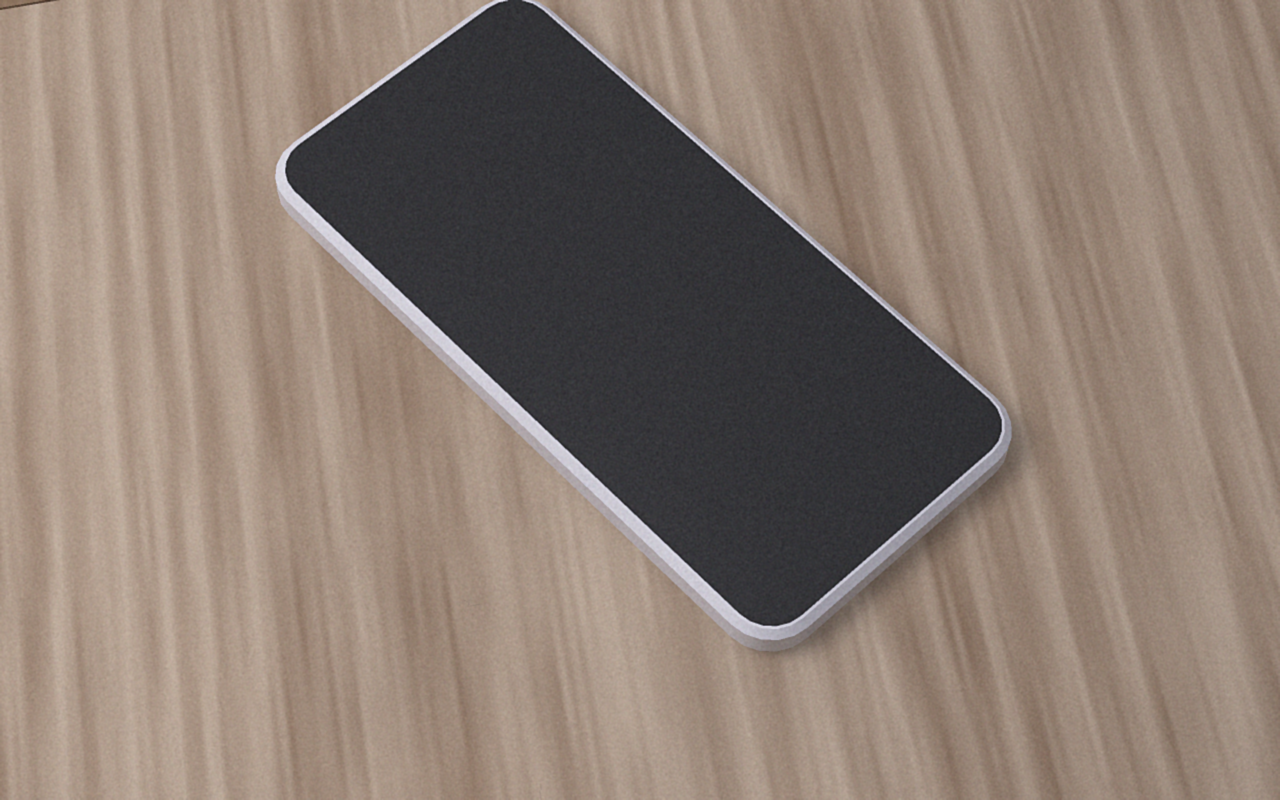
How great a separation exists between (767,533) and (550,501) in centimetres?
4.3

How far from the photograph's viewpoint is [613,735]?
0.509 meters

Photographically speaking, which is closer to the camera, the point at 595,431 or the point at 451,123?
the point at 595,431

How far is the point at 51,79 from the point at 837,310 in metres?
0.171

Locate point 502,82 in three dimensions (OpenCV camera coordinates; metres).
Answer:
(-0.028, -0.065, 0.572)

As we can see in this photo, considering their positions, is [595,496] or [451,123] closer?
[595,496]

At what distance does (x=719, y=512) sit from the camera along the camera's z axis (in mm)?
523

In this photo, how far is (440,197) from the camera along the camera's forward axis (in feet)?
1.828

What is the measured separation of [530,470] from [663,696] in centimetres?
5.3

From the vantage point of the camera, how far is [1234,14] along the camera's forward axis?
1.950 ft

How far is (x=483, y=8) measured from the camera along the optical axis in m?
0.582

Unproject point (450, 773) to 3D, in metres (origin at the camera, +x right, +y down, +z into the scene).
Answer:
(-0.034, 0.067, 0.505)

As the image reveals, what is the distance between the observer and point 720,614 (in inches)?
20.26

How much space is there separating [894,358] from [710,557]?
56mm

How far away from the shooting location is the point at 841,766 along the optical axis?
507mm

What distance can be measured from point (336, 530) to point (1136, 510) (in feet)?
0.500

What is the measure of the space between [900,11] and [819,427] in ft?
0.356

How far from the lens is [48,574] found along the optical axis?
1.717ft

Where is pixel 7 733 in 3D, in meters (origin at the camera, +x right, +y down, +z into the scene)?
(-0.115, 0.060, 0.507)

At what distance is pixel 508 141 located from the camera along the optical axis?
1.852 feet
